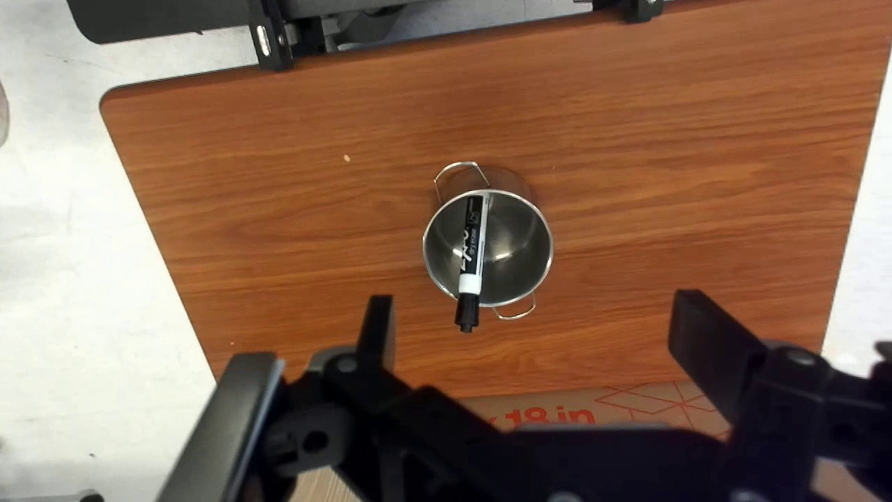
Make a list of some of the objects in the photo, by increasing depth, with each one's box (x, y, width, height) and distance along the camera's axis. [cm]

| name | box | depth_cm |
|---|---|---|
| black dry-erase marker | [455, 193, 36, 140] | 38.0 |
| stainless steel pot | [422, 162, 131, 158] | 44.5 |
| brown cardboard box | [292, 381, 586, 121] | 49.6 |

